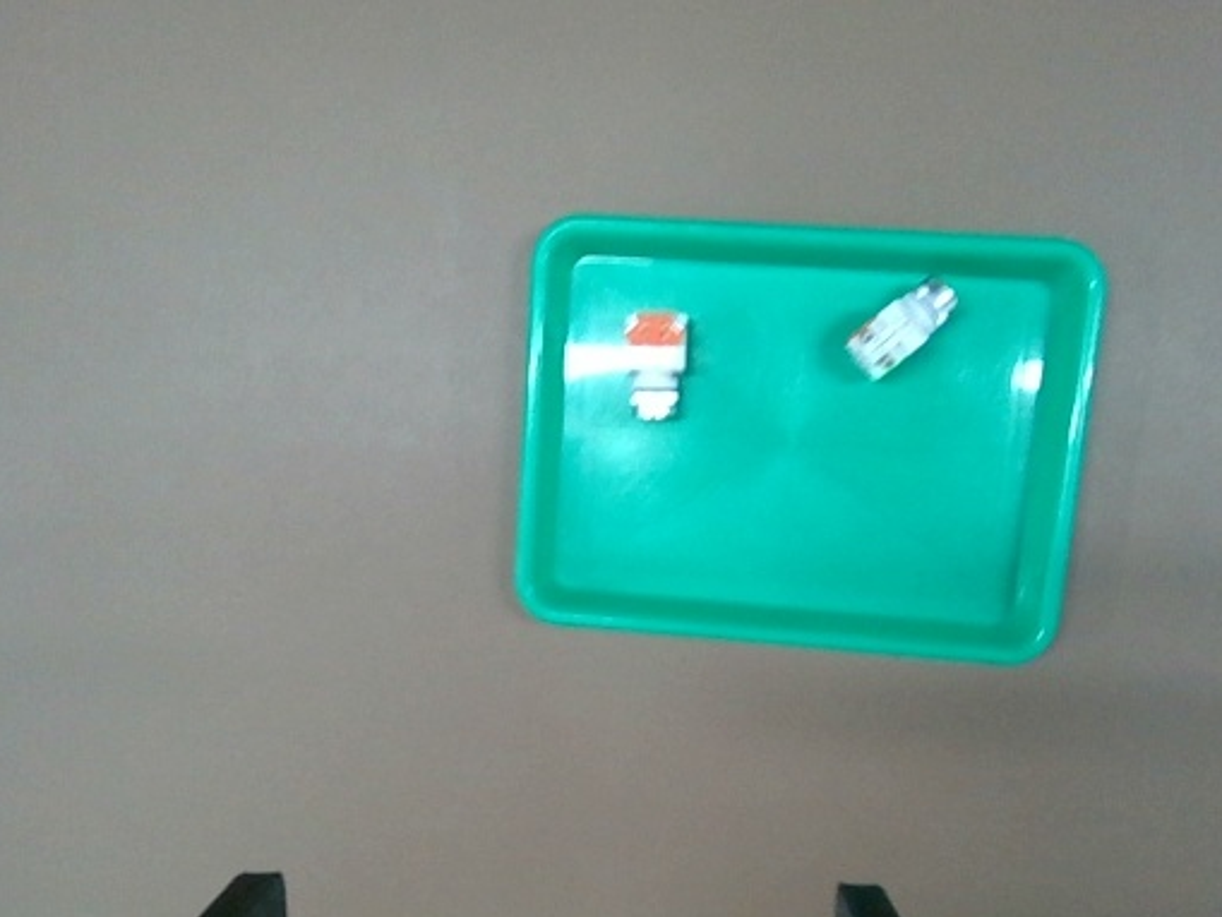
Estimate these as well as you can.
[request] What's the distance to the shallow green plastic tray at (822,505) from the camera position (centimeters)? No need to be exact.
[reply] 59 cm
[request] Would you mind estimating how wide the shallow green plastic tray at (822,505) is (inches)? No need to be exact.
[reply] 13 in
